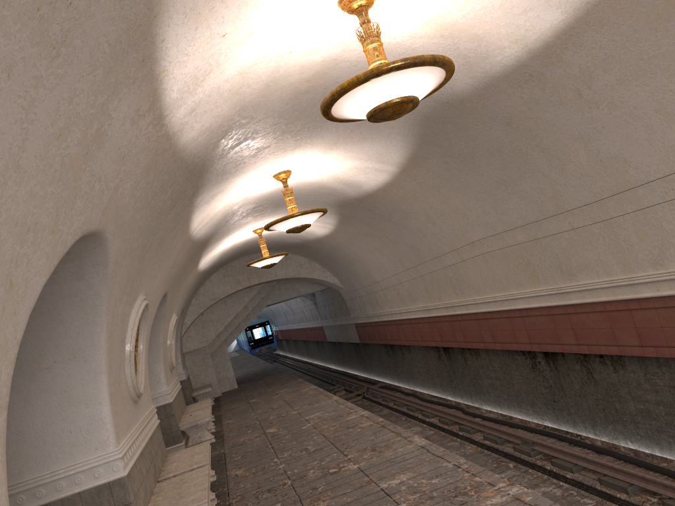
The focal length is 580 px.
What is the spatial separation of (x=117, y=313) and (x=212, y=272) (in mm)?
11712

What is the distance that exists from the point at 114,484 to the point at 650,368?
585cm

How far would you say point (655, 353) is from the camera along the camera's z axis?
21.2ft

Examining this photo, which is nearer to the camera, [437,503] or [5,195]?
[5,195]

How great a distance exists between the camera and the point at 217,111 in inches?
196

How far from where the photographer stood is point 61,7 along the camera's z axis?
213 centimetres

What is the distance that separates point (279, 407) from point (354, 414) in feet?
11.9

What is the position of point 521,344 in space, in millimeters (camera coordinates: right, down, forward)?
(2912, 1454, 9240)

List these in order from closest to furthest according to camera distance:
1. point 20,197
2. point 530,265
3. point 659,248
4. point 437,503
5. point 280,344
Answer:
point 20,197
point 437,503
point 659,248
point 530,265
point 280,344

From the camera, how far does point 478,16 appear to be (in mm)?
4820

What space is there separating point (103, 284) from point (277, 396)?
34.2ft

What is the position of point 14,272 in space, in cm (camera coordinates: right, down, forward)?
(-147, 9, 266)

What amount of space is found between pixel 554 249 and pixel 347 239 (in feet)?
23.0

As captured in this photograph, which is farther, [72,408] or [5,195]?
[72,408]

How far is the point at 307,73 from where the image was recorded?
540cm

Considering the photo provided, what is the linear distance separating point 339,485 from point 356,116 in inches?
160

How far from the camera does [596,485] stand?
6836 millimetres

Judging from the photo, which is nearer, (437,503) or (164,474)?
(437,503)

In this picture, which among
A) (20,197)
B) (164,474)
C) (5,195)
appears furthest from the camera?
(164,474)

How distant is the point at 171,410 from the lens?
10992 mm

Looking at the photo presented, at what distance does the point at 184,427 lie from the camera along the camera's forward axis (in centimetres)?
1104

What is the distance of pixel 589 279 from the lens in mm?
7182

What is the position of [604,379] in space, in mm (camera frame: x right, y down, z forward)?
(3480, 1648, 7630)
